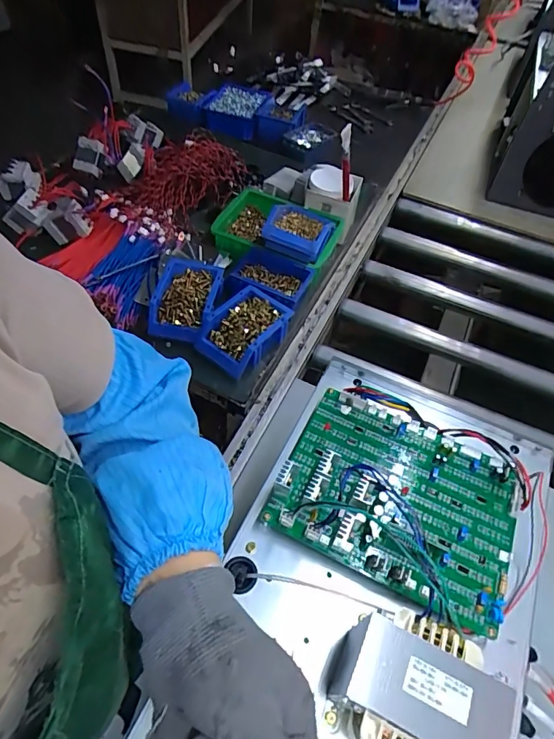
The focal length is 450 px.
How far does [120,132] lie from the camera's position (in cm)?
107.7

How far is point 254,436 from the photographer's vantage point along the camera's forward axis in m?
0.738

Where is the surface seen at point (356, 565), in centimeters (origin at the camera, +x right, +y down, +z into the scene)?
(6.8, 16.6, 38.3)

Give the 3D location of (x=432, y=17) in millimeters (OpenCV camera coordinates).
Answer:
(587, -1328, 1700)

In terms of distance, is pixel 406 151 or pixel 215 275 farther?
pixel 406 151

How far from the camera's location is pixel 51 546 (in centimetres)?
22.9

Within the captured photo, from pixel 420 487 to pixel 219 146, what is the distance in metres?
0.884

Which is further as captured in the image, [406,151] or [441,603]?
[406,151]

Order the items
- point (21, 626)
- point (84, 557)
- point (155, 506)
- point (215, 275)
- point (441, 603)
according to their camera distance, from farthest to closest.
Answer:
point (215, 275)
point (441, 603)
point (155, 506)
point (84, 557)
point (21, 626)

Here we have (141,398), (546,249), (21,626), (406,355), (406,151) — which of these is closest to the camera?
(21,626)

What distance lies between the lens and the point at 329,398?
48.3 cm

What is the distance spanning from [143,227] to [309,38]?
1.781m

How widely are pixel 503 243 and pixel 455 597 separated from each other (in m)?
0.995

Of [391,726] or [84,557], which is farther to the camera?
[391,726]

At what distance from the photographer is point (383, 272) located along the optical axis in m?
1.012

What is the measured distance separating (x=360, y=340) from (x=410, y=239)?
300 mm

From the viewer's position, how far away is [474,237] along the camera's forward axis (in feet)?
3.754

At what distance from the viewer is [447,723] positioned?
10.71 inches

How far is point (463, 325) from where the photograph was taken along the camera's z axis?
1053mm

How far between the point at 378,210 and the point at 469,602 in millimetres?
941

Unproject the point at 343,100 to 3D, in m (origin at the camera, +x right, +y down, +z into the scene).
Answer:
(0.201, -0.813, 1.360)

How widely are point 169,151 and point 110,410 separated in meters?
0.865

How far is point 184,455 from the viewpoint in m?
0.300
